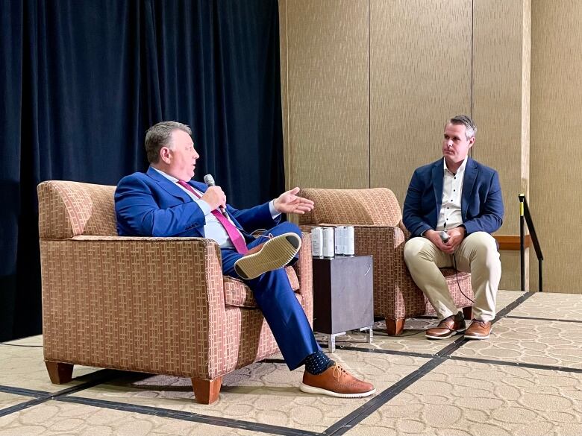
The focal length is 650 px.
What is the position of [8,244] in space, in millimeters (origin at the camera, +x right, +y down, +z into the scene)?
(-1498, 138, 3445)

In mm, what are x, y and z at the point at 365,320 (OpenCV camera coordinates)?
(371, 506, 3213)

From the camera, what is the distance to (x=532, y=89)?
5520 mm

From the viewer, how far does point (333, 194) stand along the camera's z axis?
3881 millimetres

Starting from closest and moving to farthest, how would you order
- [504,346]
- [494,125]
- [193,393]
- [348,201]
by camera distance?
[193,393] → [504,346] → [348,201] → [494,125]

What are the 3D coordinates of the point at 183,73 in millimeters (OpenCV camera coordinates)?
(-799, -1073, 4816)

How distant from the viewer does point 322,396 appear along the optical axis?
2295 mm

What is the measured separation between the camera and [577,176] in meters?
5.39

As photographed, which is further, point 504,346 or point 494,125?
point 494,125

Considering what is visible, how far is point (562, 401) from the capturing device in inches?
85.5

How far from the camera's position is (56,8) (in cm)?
372

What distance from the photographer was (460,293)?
366cm

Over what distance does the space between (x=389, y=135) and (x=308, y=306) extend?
10.1 feet

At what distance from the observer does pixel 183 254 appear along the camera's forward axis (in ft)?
7.36

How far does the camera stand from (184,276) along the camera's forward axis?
88.4 inches

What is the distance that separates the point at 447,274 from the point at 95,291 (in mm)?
1946

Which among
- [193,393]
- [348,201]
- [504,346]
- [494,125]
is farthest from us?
[494,125]

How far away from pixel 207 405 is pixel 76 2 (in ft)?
8.97

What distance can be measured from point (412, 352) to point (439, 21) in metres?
3.29

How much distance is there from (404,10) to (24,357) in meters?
4.04

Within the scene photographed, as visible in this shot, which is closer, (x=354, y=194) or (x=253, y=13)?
(x=354, y=194)

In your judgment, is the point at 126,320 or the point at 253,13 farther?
the point at 253,13

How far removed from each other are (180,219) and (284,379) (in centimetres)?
74
